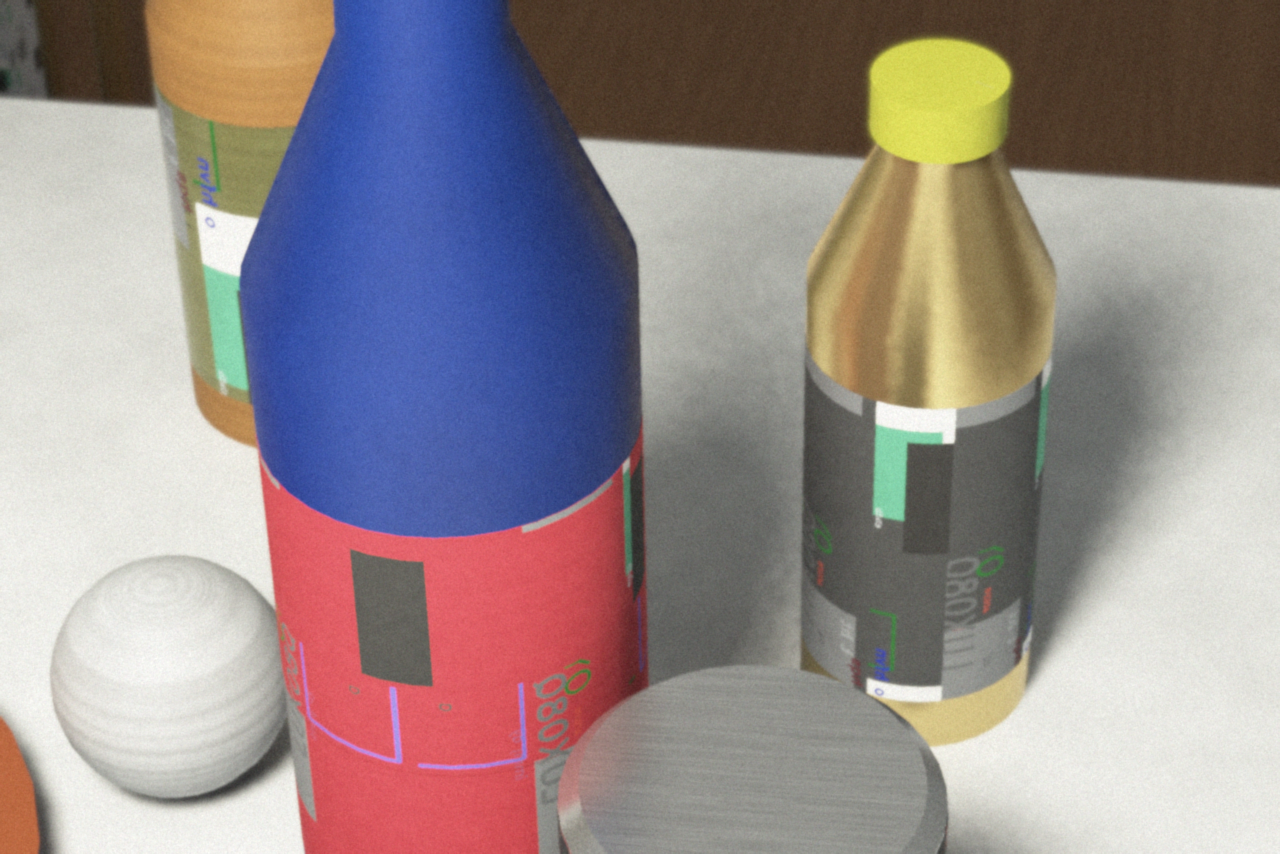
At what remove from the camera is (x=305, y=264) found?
1.921 ft

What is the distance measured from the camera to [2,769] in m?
0.745

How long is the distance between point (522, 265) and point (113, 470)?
1.021ft

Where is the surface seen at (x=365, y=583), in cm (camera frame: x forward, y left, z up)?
(61.4, 5.2, -3.0)

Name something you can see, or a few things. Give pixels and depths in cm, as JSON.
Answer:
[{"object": "ball", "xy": [169, 676], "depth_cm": 72.9}]

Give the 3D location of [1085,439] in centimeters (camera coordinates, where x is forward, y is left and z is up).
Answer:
(86.9, -12.0, -0.3)

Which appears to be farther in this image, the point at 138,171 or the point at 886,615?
the point at 138,171

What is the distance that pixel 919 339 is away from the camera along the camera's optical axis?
702 millimetres

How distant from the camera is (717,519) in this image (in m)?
0.844

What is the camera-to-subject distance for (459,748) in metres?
0.636

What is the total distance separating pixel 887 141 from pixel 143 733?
21.5 cm

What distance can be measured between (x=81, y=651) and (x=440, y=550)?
0.161 m

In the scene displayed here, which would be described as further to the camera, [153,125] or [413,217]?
[153,125]

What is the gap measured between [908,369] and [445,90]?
6.78 inches

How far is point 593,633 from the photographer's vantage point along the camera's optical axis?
63.4 cm

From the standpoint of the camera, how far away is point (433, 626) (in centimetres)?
61.7

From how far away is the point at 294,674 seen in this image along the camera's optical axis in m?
0.650

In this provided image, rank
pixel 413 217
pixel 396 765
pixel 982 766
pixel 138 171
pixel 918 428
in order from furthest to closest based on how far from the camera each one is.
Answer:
pixel 138 171, pixel 982 766, pixel 918 428, pixel 396 765, pixel 413 217
